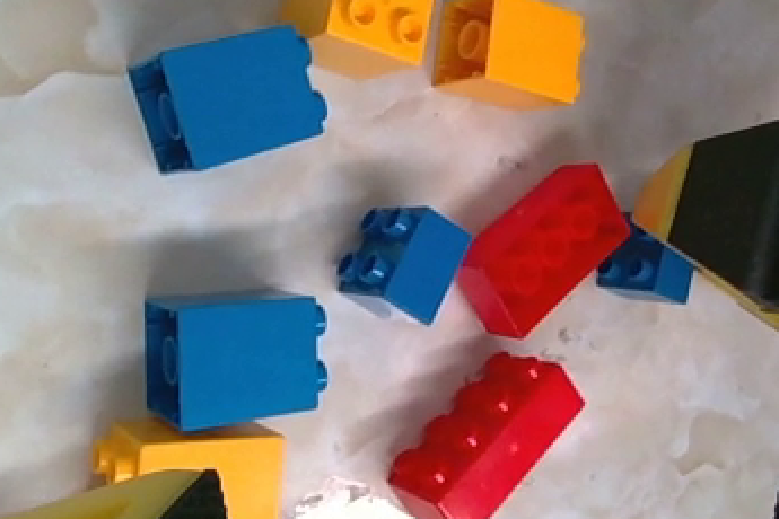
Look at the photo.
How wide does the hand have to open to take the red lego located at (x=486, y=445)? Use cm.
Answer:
3.3 centimetres
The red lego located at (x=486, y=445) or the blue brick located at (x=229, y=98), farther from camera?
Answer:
the red lego
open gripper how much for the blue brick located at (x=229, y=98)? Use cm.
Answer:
3.1 centimetres
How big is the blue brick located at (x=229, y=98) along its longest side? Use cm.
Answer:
4.7 centimetres
